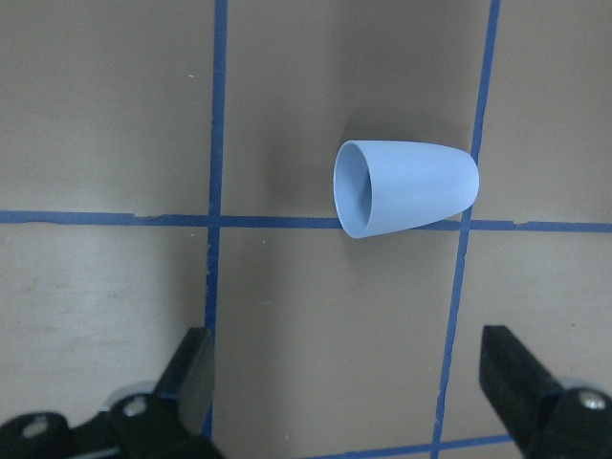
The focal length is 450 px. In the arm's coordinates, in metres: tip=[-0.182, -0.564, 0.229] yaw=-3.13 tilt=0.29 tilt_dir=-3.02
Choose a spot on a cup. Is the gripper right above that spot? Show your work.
Cup: at (394, 185)
Where the gripper would land: (253, 226)
Error right in the image ≈ 0.096 m
Error up in the image ≈ 0.038 m
Image right, in the arm's axes = (cos(yaw), sin(yaw)) = (cos(-3.13), sin(-3.13)) = (-1.000, -0.012)
Image up, in the arm's axes = (-sin(yaw), cos(yaw)) = (0.012, -1.000)
Move = error right * image right + error up * image up = 0.096 * (-1.000, -0.012) + 0.038 * (0.012, -1.000) = (-0.096, -0.039) m
Goal = tip + move = (-0.182, -0.564) + (-0.096, -0.039) = (-0.278, -0.603) m
Distance to move = sqrt((-0.096)^2 + (-0.039)^2) = 0.104 m
Lined up (within 0.02 m)? 0.104 >= 0.02, so no
